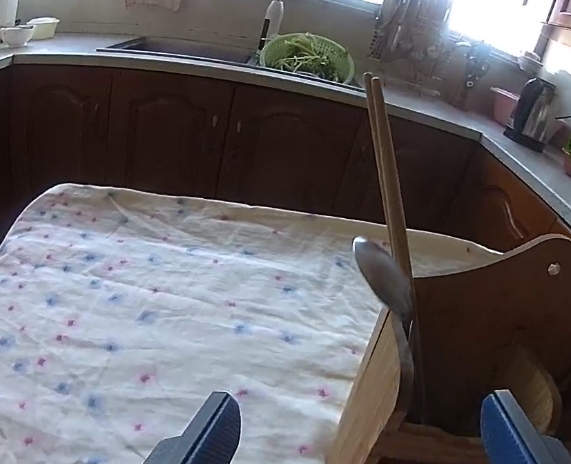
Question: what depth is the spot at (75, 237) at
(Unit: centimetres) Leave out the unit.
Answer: 40.1

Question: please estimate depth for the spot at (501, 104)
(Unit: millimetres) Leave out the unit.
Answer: 1402

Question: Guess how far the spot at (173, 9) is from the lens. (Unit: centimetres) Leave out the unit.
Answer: 144.7

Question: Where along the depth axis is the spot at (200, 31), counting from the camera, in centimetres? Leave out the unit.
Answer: 149.3

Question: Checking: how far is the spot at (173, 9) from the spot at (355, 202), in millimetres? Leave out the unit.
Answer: 1030

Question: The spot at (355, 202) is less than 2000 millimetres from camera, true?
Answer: Yes

